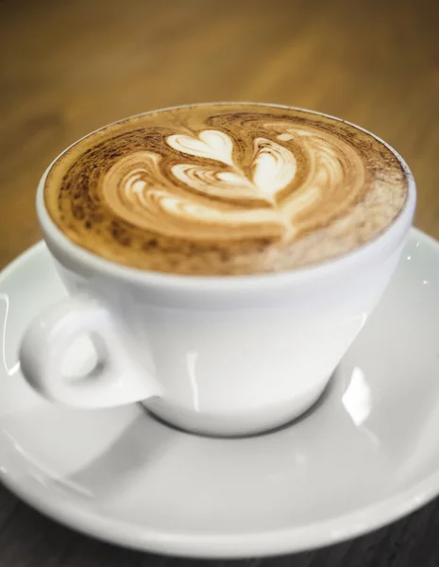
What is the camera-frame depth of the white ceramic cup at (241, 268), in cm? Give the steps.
Edge pixels: (37, 213), (413, 213)
Actual size parallel to the image plane ≈ 8.5 cm
Size in pixels = 413 − 37 = 376 px
Focal length ≈ 1220 px
Distance = focal length × actual size / size in pixels = 1220 × 8.5 / 376 = 27.6 cm
